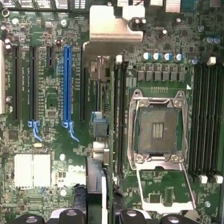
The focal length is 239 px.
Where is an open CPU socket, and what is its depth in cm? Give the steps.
Position in the image: (157, 127)
Opposite edges: (126, 153), (187, 148)
Size in pixels = √((187 − 126)² + (153 − 148)²) = 61 px
True size ≈ 7.9 cm
Depth = focal length × true size / size in pixels = 239 × 7.9 / 61 = 31.0 cm
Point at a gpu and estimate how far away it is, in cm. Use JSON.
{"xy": [95, 182], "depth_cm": 13.9}
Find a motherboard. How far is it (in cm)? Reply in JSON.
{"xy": [43, 155], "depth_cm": 29.6}
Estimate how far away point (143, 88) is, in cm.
29.8
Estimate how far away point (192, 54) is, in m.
0.296
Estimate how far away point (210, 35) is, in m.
0.295
